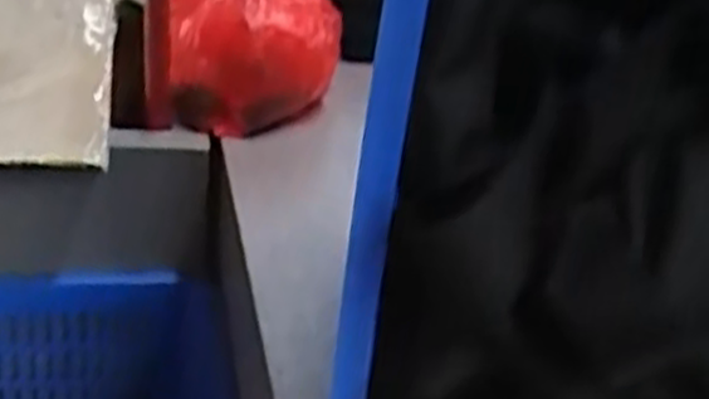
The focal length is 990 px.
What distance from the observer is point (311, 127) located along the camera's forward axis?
939 millimetres

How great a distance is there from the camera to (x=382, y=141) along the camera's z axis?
0.433 m

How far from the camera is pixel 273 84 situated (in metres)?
0.922

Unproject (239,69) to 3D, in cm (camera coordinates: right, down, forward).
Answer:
(-10.6, -11.9, 91.4)

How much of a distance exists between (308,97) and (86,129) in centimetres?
21.3

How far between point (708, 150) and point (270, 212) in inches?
18.71

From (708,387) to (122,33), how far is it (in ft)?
2.740

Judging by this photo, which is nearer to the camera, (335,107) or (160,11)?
(160,11)

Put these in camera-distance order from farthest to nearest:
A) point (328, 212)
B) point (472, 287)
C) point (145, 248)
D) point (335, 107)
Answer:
point (335, 107) → point (145, 248) → point (328, 212) → point (472, 287)

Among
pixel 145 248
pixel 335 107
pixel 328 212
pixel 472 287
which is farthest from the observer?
pixel 335 107

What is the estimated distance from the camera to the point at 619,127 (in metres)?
0.397

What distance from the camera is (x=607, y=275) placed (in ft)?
1.269

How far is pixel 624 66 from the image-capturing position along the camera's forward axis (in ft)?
1.359

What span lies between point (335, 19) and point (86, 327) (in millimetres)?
395

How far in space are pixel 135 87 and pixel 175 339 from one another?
32.5cm

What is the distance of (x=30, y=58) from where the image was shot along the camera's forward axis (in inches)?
37.81

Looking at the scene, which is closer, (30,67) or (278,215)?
(278,215)

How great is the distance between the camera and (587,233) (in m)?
0.393

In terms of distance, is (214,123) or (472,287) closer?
(472,287)

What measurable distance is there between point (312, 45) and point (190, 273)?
23.9 cm

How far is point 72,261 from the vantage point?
896 millimetres

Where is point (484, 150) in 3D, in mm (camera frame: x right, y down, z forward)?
(54, -20, 411)

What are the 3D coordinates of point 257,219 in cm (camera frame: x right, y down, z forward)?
(-7.9, 1.6, 80.3)
